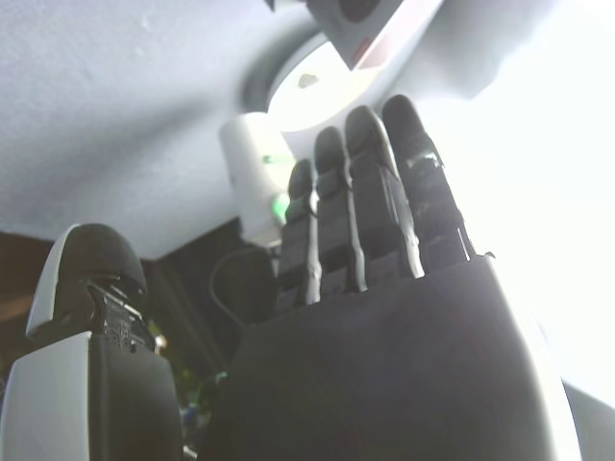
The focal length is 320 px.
Estimate depth: the surface at (47, 36). Answer in mm. 185 millimetres, roughly.
Can you see whether the surface at (488, 108) or the surface at (188, 146) is farther from the camera? The surface at (488, 108), I'd say.
Report the depth value at the surface at (395, 44). Answer in mm. Roughly 229 millimetres from the viewpoint.
